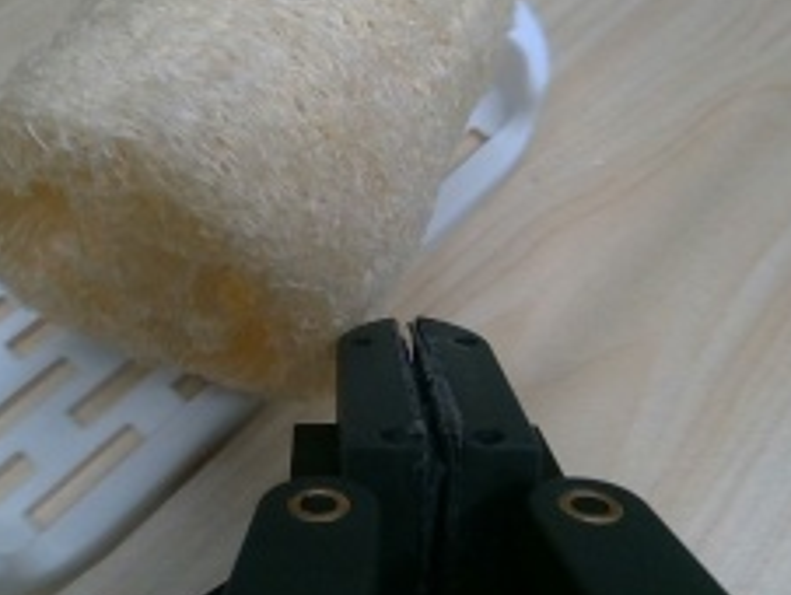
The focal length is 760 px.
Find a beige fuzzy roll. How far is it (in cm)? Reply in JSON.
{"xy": [187, 176], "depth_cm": 9.1}
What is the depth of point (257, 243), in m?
0.097
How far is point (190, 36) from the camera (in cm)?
9.5
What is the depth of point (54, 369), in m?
0.136
